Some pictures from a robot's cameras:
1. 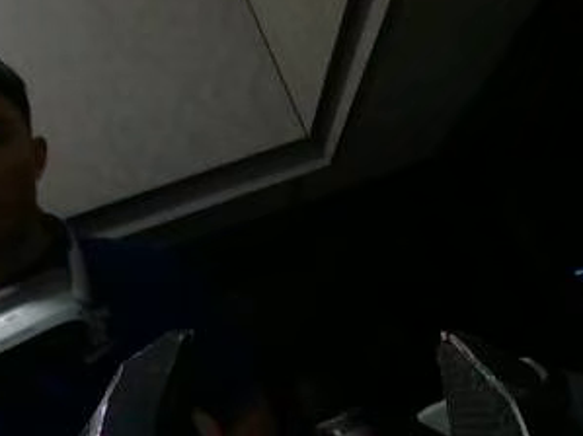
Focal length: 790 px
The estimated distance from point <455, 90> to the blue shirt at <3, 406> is 73.1 cm.
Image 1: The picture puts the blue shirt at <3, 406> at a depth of 87.1 cm.
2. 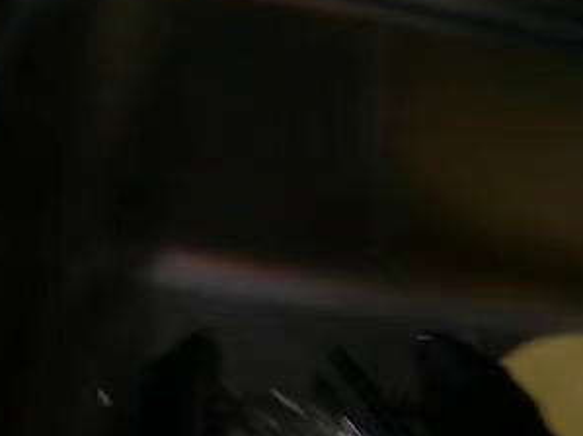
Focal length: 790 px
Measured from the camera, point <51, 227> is 34.9 cm away.
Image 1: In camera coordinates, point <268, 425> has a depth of 98.9 cm.
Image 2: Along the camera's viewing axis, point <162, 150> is 37.3 cm out.
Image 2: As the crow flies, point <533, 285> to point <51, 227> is 28.2 cm.
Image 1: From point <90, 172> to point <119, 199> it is 5.7 cm.
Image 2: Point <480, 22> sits 36.1 cm from the camera.
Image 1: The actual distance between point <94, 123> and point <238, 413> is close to 45.9 cm.
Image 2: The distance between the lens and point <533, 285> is 47.4 cm.
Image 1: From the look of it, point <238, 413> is 98.0 cm from the camera.
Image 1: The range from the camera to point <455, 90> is 113.4 cm.
